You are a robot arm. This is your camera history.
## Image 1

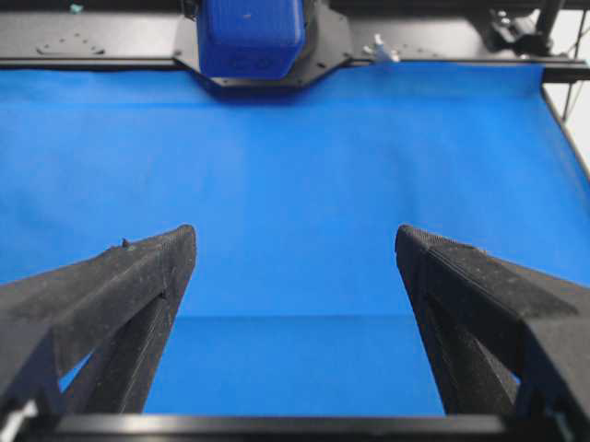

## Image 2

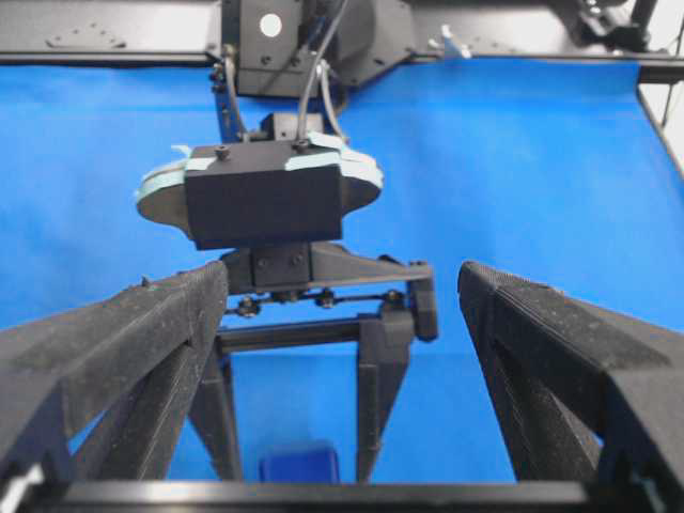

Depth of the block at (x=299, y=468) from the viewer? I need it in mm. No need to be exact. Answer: 354 mm
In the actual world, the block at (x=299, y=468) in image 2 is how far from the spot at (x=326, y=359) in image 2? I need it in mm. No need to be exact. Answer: 101 mm
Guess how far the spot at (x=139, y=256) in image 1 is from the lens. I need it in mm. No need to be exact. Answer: 131 mm
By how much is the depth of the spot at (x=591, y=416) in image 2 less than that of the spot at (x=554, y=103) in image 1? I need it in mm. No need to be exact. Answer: 549 mm
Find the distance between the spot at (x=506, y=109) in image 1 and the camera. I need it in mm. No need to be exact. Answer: 632 mm
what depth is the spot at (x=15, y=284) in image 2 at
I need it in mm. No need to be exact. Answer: 481 mm
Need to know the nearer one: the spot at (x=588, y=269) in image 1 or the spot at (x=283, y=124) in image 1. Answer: the spot at (x=588, y=269) in image 1
